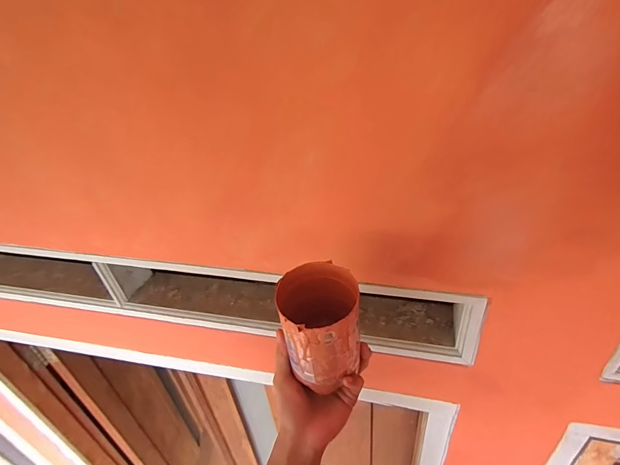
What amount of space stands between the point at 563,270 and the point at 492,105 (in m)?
0.238

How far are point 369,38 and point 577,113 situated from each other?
205 millimetres

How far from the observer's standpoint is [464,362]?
1.819ft

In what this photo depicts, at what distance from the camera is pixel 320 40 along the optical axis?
343 millimetres

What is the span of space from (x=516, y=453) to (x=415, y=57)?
794 mm

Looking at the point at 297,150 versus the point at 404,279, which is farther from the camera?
the point at 404,279

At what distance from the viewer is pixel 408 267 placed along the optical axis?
471mm

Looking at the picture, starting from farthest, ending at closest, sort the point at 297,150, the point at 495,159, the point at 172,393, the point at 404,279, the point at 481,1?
1. the point at 172,393
2. the point at 404,279
3. the point at 297,150
4. the point at 495,159
5. the point at 481,1

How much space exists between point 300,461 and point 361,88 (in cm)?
40.8

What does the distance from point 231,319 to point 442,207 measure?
443 millimetres

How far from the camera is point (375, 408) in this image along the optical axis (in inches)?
37.54

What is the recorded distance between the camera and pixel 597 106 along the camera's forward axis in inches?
12.22

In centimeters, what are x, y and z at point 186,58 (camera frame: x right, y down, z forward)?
(-12.8, -18.3, 38.8)

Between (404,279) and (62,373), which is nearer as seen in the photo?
(404,279)

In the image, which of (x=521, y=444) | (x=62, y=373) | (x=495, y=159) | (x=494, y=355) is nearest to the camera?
(x=495, y=159)

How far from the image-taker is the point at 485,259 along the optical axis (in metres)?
0.435

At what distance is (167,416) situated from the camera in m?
2.023

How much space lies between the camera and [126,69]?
1.340 feet

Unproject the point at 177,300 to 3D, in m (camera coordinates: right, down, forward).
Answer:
(-0.256, 0.132, 0.722)

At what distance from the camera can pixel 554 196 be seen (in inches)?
14.53

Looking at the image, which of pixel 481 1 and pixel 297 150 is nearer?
pixel 481 1

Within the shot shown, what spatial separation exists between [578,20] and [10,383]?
159.8 centimetres

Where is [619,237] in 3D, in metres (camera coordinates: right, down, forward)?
(0.346, 0.005, 0.384)
